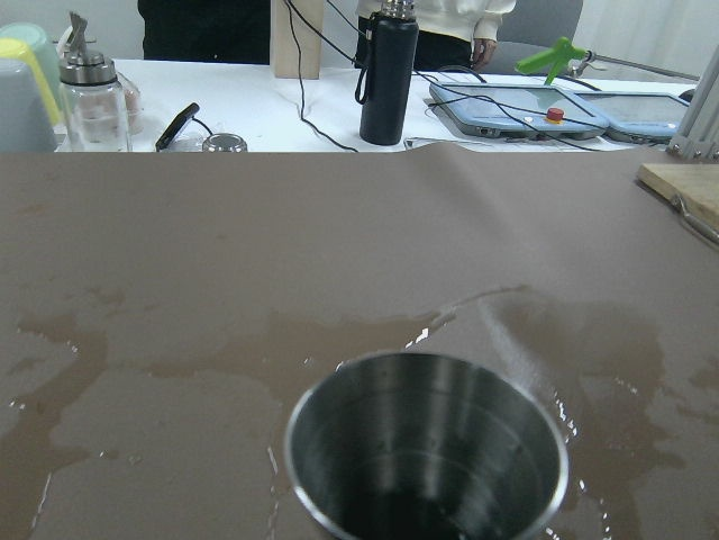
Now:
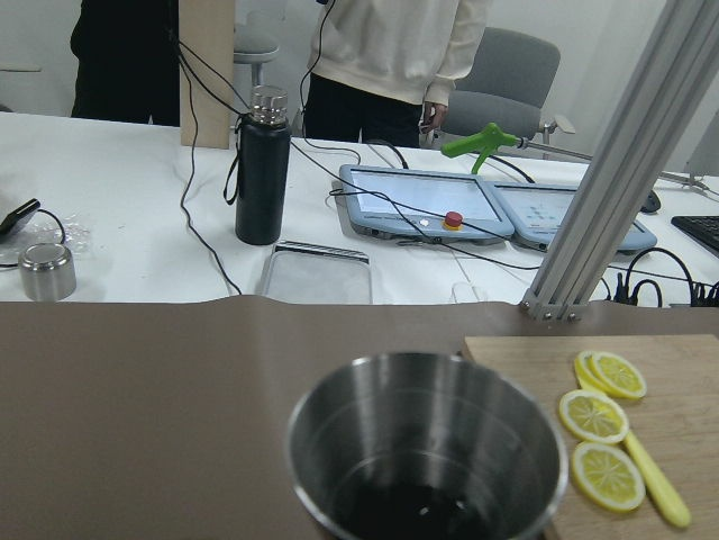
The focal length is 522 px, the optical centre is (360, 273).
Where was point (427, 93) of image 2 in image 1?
[476, 30]
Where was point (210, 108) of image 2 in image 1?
[305, 38]
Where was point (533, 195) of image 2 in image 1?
[609, 100]
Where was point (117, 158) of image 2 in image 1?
[225, 88]
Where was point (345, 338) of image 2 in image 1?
[537, 171]
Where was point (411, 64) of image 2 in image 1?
[463, 1]
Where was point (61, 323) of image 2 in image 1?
[299, 164]
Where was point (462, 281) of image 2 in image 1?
hidden
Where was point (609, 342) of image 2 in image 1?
out of view
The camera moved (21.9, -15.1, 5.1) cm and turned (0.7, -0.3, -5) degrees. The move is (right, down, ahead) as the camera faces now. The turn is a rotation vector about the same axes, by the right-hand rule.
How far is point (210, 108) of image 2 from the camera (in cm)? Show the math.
Same point in image 1: (305, 38)
Lens distortion: small
Corrected for the turn = (305, 38) rotated by (-0.7, 0.3, 5) degrees = (328, 42)
Parallax in x = 328 - 210 = 118 px
Pixels from centre = 328 - 360 = -32 px
Depth = (focal length * move right - pixels from centre * move ahead) / parallax = (522 * 21.9 - (-32) * 5.1) / 118 = (11431.8 - (-163.2)) / 118 = 11595 / 118 = 98.3 cm
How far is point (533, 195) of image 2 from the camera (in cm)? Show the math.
Same point in image 1: (609, 100)
Lens distortion: small
Corrected for the turn = (609, 100) rotated by (-0.7, 0.3, 5) degrees = (625, 129)
Parallax in x = 625 - 533 = 92 px
Pixels from centre = 625 - 360 = 265 px
Depth = (focal length * move right - pixels from centre * move ahead) / parallax = (522 * 21.9 - 265 * 5.1) / 92 = (11431.8 - 1351.5) / 92 = 10080.3 / 92 = 109.6 cm
